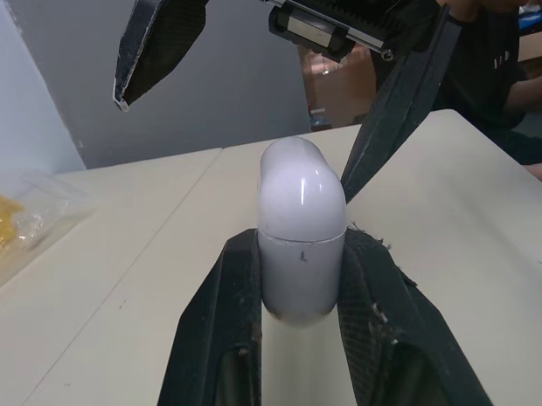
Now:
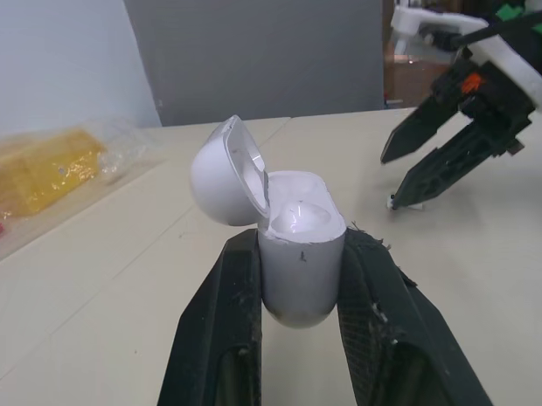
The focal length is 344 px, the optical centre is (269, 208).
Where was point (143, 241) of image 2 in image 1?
[75, 310]
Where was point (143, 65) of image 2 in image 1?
[56, 110]
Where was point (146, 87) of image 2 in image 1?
[63, 133]
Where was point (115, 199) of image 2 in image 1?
[39, 265]
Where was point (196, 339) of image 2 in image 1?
on the gripper
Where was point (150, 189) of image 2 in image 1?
[79, 246]
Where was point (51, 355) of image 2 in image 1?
out of view
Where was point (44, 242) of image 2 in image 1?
out of view
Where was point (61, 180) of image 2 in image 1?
out of view
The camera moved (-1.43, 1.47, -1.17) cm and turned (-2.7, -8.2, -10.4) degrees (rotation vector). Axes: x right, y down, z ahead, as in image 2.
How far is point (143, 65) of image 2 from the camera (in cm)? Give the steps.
Same point in image 1: (56, 110)
Lens distortion: small
Corrected for the turn = (56, 110) rotated by (2.7, 8.2, 10.4) degrees = (137, 69)
Parallax in x = 137 − 143 = -6 px, too small to triangulate
Depth by eye ≈ 82.7 cm
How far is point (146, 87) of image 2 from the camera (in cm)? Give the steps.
Same point in image 1: (63, 133)
Lens distortion: small
Corrected for the turn = (63, 133) rotated by (2.7, 8.2, 10.4) degrees = (139, 92)
Parallax in x = 139 − 146 = -7 px, too small to triangulate
Depth by eye ≈ 85.2 cm
